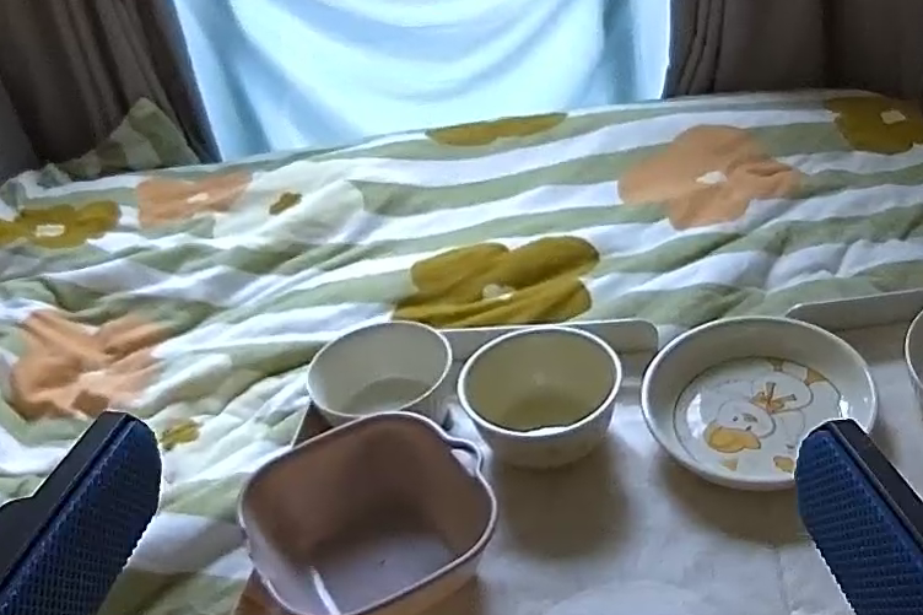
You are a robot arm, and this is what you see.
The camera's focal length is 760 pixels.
Q: Panning which way, right or left, would be sensible if you want the duck-print plate at (760, 397) centred in the shot?
A: Right.
Q: Is the duck-print plate at (760, 397) closer to the image's right edge than to its left edge?
A: Yes.
